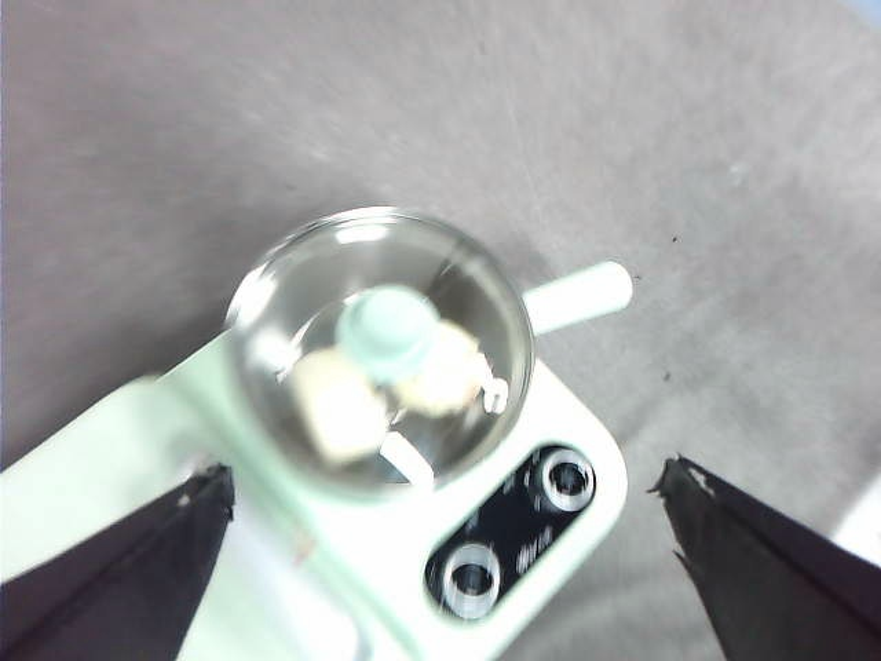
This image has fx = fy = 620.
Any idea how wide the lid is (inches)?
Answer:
5.7 in
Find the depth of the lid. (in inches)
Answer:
11.2 in
